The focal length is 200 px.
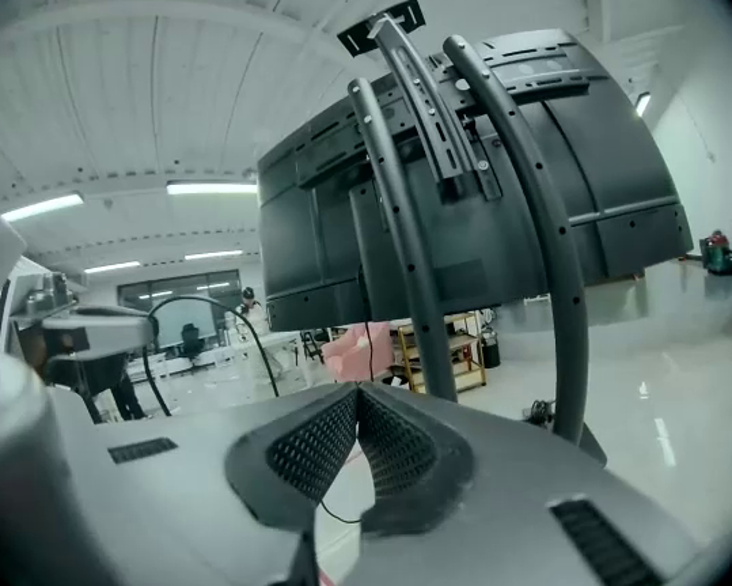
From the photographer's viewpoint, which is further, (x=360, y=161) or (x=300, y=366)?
(x=300, y=366)

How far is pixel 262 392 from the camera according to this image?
8.336 feet

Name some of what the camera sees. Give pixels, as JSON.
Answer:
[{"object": "cable", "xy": [185, 298]}]

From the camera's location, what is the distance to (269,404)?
81mm

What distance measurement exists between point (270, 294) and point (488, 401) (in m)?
1.753

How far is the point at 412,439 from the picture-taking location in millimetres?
71

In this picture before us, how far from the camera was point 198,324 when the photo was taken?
435.9 centimetres

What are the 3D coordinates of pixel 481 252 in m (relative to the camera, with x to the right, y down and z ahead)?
(0.199, -0.068, 0.323)

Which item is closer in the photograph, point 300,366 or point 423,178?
point 423,178

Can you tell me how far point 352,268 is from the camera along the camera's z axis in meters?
0.468

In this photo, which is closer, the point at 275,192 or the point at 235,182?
the point at 275,192

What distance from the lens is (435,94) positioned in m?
0.276

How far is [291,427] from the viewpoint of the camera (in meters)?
0.066

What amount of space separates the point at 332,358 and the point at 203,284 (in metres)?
4.708

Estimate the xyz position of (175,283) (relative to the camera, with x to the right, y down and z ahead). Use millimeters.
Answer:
(-4901, -180, 4155)

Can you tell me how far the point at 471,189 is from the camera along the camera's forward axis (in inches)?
12.62

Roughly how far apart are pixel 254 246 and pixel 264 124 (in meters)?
3.288

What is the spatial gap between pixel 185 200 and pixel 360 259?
3347mm
